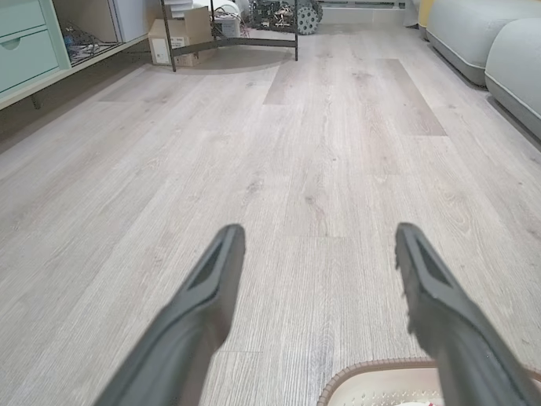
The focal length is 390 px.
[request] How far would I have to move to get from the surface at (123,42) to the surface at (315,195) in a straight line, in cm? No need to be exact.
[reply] 154
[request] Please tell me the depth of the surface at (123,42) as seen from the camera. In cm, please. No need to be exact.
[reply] 205
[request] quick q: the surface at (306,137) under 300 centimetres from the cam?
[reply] Yes
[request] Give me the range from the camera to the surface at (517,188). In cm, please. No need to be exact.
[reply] 103
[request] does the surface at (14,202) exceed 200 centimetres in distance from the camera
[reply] No
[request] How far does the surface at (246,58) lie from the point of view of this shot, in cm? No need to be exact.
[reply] 245
